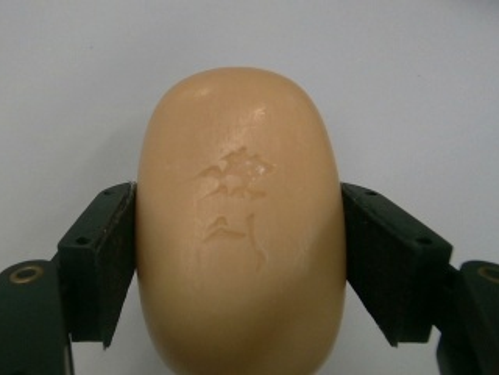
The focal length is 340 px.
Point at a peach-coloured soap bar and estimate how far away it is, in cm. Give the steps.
Pixel: (239, 221)
Opposite edges: (136, 221), (342, 221)
Span in the image = 342 - 136 = 206 px
Actual span ~ 5.2 cm
Distance = focal length * actual span / span in the image = 340 * 5.2 / 206 = 8.6 cm
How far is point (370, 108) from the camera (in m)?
0.165
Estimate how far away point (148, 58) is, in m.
0.179
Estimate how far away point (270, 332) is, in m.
0.076
